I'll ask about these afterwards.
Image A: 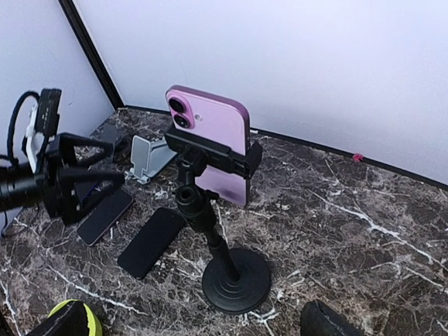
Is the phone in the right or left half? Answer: left
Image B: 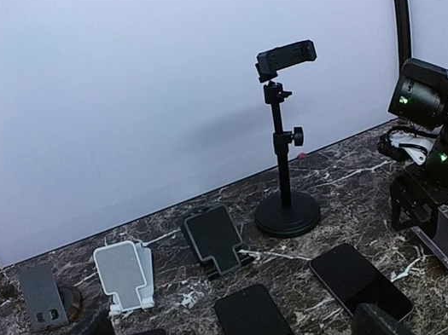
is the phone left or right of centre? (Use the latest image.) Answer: right
